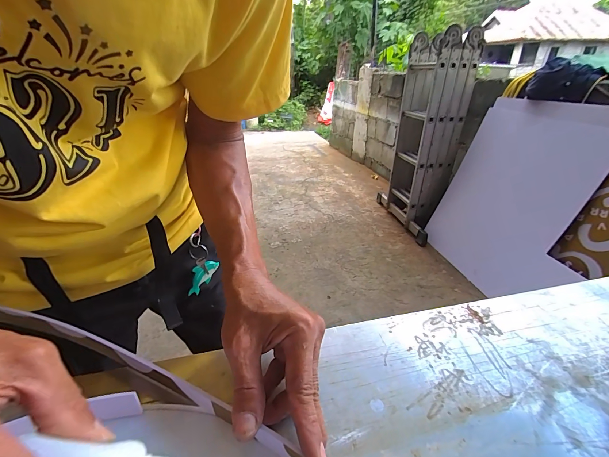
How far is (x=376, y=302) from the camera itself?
4.980ft

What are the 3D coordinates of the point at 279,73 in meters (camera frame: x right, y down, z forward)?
(-0.028, -0.174, 0.327)

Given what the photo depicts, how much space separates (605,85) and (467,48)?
0.63 metres

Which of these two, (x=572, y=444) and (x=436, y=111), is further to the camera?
(x=436, y=111)

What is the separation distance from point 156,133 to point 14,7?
17.3cm

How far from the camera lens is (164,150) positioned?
0.33m

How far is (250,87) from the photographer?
319 mm

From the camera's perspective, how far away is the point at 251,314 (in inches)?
9.54

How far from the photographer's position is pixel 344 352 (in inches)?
12.06

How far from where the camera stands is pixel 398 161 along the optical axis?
220.1 cm

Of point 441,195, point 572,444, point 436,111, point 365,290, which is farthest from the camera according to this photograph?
point 441,195

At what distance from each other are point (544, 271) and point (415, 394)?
1422 millimetres

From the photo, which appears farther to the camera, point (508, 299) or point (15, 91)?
point (508, 299)

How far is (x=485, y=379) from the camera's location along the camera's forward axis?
283 mm

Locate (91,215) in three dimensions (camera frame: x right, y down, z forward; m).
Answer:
(-0.203, -0.013, 0.278)

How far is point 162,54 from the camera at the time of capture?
0.22 metres

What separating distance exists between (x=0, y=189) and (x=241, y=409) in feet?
0.79

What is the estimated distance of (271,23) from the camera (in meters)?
0.28

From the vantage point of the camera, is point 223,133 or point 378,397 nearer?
point 378,397

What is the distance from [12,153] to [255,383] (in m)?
0.24

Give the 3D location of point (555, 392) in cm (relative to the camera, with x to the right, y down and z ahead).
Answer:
(23.7, 15.5, 27.2)

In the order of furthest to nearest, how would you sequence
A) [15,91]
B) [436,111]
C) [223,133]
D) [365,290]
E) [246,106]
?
[436,111] > [365,290] > [223,133] > [246,106] > [15,91]

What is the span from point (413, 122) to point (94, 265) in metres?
2.08
